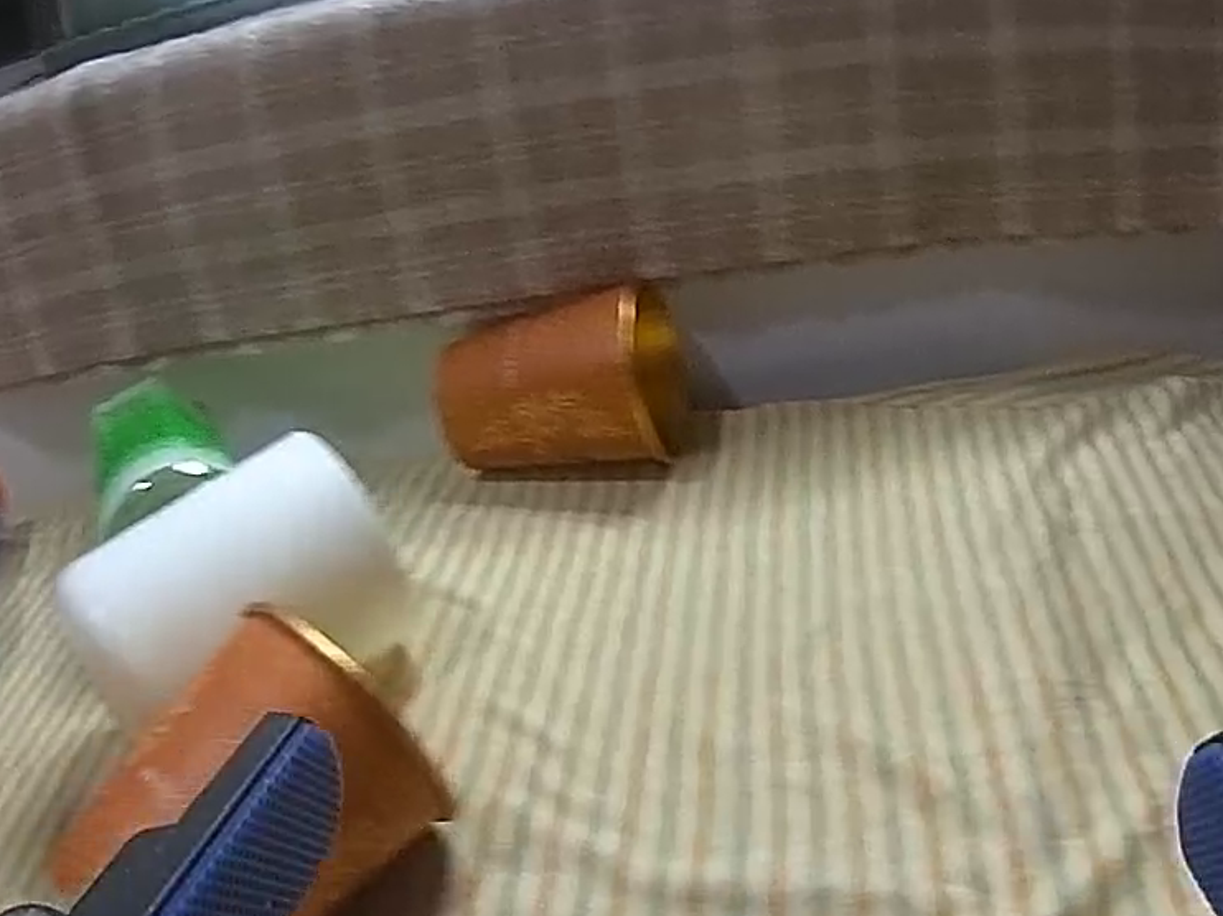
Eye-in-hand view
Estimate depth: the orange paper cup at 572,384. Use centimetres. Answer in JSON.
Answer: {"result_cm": 36.0}
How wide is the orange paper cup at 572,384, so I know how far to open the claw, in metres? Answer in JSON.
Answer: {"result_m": 0.060}
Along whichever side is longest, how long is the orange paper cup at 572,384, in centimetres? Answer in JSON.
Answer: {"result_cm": 9.8}
